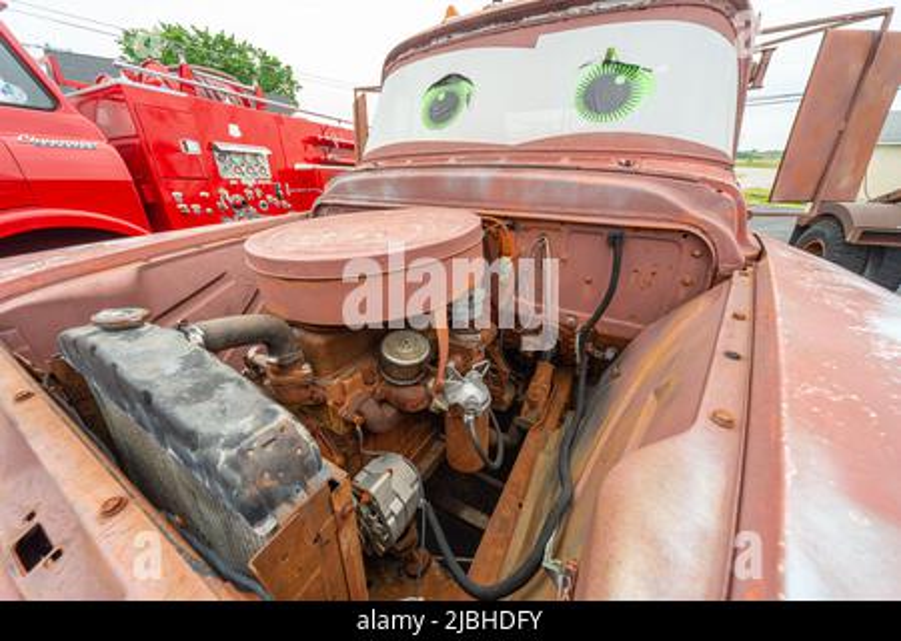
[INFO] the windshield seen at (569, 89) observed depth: 1.5 meters
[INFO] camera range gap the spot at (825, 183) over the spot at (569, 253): 0.3 meters
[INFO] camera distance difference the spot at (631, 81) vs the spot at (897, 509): 0.9 meters
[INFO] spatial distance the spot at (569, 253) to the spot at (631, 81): 0.6 meters
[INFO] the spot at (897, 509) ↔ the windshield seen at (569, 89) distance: 1.4 meters
